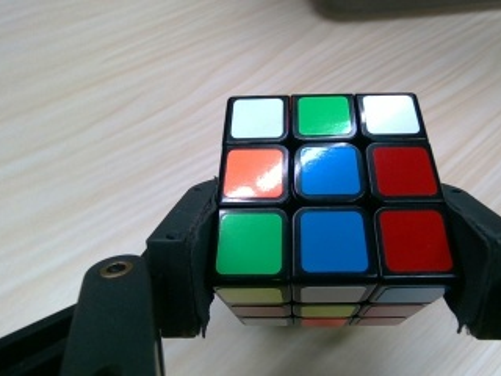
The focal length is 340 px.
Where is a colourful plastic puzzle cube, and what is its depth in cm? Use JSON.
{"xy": [334, 257], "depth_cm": 6.9}
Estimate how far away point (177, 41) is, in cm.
24.6
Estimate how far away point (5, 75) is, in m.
0.225
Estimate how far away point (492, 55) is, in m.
0.241
